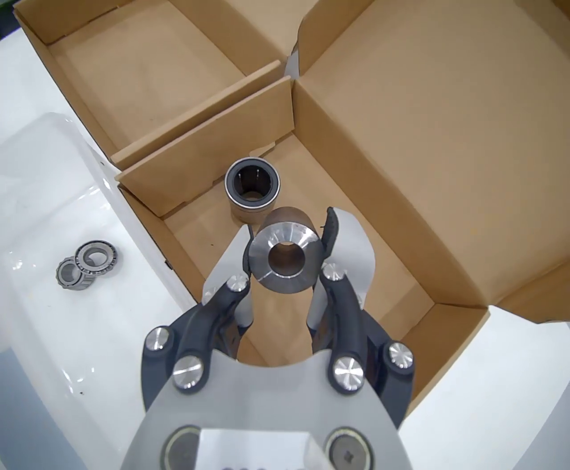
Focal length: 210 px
width of the larger bearing at (x=96, y=257) in scene	4.0 centimetres
depth to the dark sleeve at (x=251, y=191)	23.8 centimetres
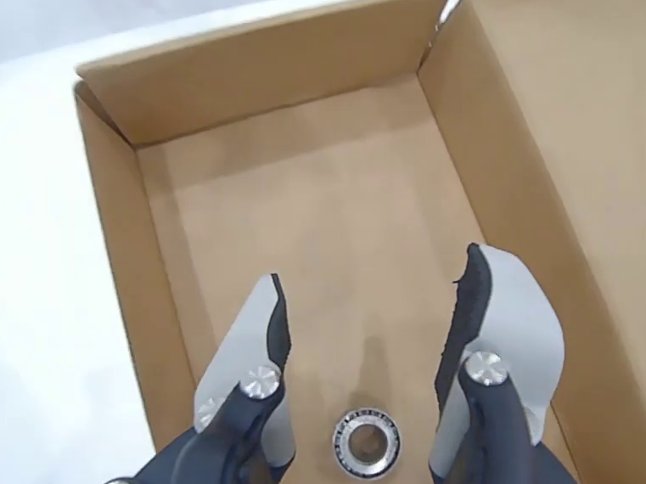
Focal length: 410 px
width of the bearing at (x=366, y=445) in scene	3.7 centimetres
depth to the bearing at (x=366, y=445)	22.3 centimetres
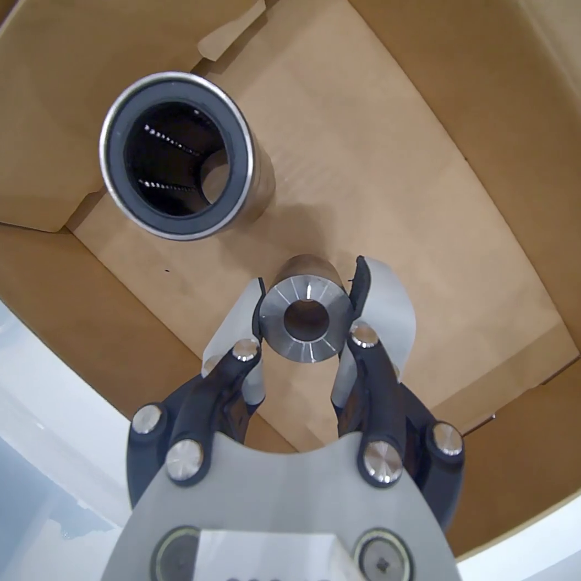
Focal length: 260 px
width of the larger bearing cylinder at (x=177, y=156) in scene	4.9 centimetres
depth to the larger bearing cylinder at (x=177, y=156)	11.1 centimetres
